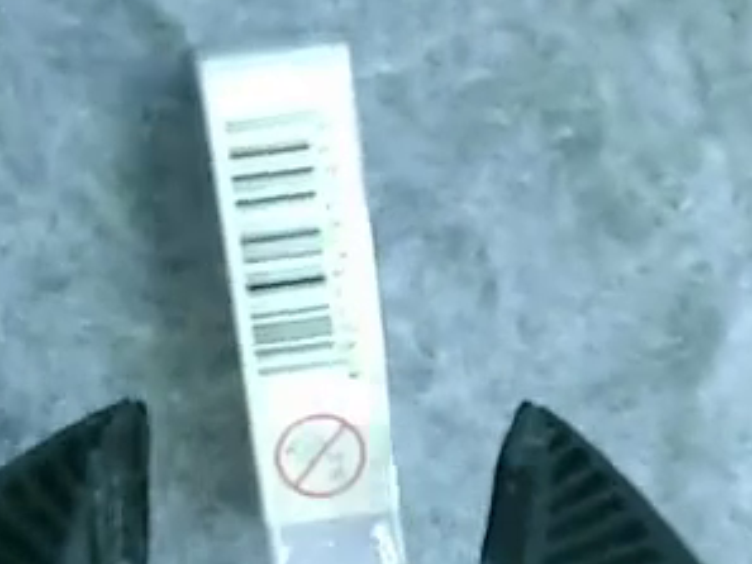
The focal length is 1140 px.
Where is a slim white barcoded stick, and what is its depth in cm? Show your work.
Location: (277, 107)
Endpoints: (236, 322), (377, 304)
Size in the image = sqrt((377 - 236)**2 + (322 - 304)**2) = 142 px
Real size ~ 1.6 cm
Distance = focal length * real size / size in the image = 1140 * 1.6 / 142 = 12.8 cm
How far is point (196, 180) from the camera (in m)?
0.133
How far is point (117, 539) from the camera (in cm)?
11.7
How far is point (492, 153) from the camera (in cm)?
13.5
